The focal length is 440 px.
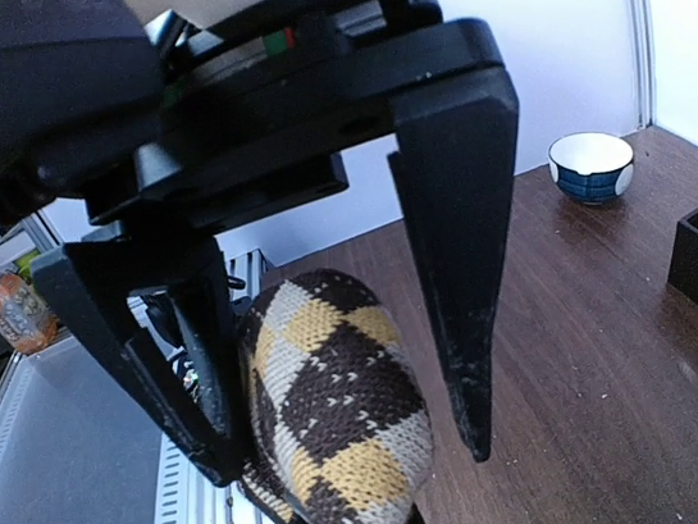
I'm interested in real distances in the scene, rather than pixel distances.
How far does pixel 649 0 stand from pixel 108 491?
1012mm

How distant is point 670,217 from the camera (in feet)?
1.401

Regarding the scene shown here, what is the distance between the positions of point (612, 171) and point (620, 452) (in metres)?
0.318

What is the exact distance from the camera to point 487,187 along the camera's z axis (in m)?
0.061

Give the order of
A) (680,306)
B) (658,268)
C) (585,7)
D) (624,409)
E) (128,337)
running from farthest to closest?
1. (585,7)
2. (658,268)
3. (680,306)
4. (624,409)
5. (128,337)

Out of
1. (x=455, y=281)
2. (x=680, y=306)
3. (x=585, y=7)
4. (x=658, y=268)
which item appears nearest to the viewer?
(x=455, y=281)

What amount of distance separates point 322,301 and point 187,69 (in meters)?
0.058

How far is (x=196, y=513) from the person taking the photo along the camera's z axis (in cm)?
33.4

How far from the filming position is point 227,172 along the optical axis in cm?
7.9

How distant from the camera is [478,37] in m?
0.054

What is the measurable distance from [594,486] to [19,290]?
864 millimetres

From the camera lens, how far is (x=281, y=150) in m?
0.074

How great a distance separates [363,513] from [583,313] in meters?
0.388

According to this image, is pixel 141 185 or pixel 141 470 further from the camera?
pixel 141 470

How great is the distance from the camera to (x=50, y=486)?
1.303 feet

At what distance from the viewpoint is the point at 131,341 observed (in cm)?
8.8

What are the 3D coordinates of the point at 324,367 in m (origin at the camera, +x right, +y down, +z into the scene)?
(-0.005, 0.021, 0.086)

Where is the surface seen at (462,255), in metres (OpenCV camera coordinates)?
(0.018, -0.001, 0.066)

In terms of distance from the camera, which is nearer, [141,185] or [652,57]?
[141,185]

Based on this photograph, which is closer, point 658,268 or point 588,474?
point 588,474

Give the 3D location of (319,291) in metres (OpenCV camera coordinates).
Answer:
(-0.007, 0.007, 0.102)

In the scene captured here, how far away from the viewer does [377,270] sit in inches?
20.96

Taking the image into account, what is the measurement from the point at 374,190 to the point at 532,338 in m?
0.345
